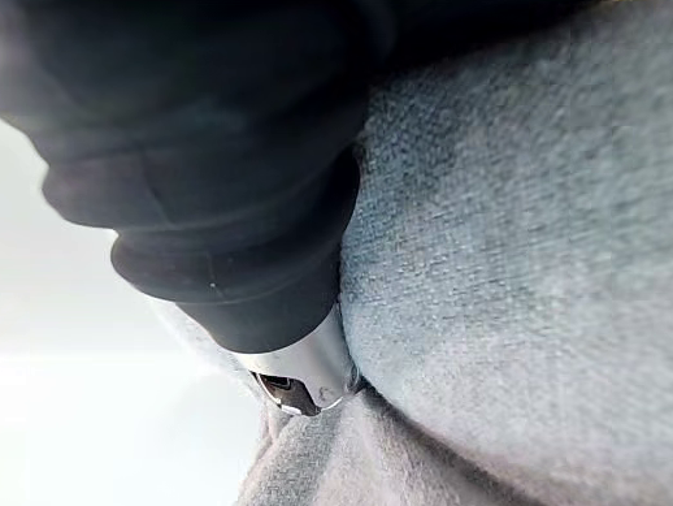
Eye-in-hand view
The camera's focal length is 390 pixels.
Depth-wise, the point at (200, 299) exceeds the point at (651, 37) by 2.3 cm.
The point at (199, 103) and the point at (395, 377) are 5.6 cm apart.
The estimated depth of the point at (395, 377) from the camera is 7.3 cm.
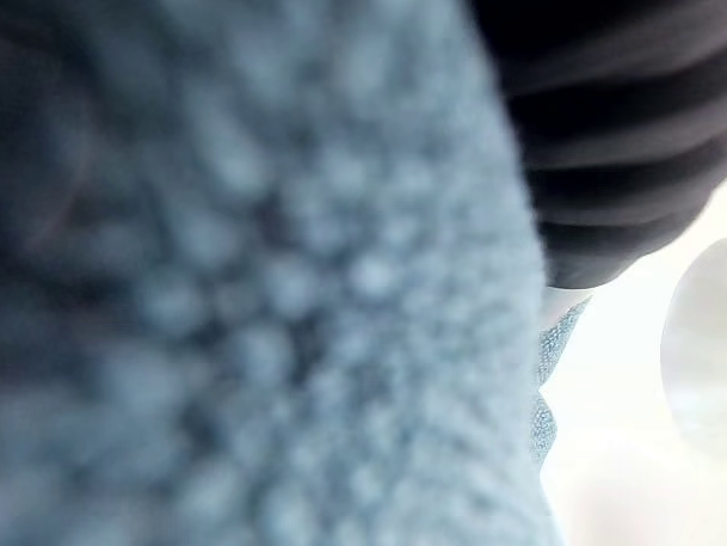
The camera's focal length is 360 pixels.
The point at (484, 106) and the point at (657, 50) are 4.1 cm apart.
The estimated depth of the point at (484, 106) from the camera is 7.6 cm.
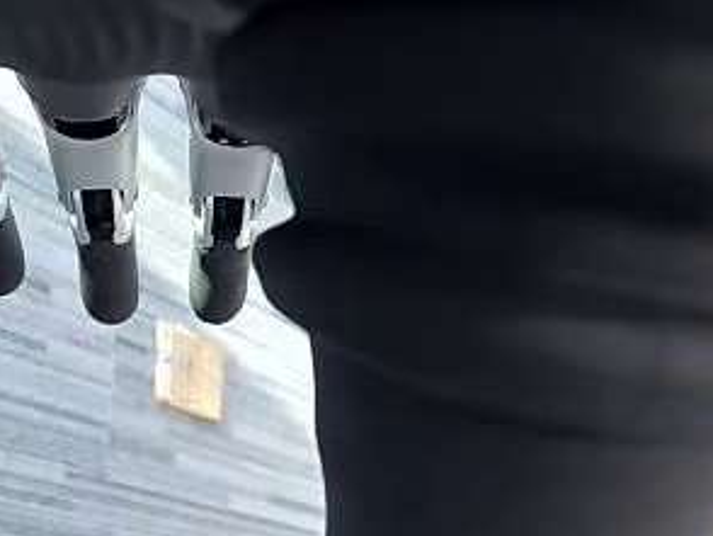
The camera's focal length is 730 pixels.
The point at (360, 532) and the point at (40, 401) are 67.1 cm apart.
The estimated depth of the point at (95, 275) from the camera is 18.6 cm.
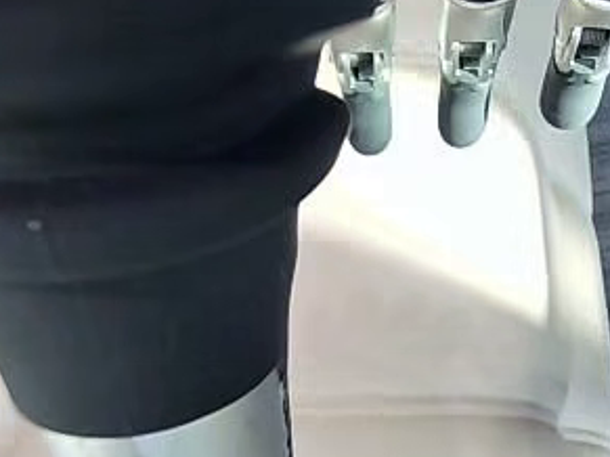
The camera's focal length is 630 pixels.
The point at (502, 28) and the point at (265, 449) are 13.3 cm apart.
The estimated depth of the point at (172, 441) from the camera is 6.2 cm.
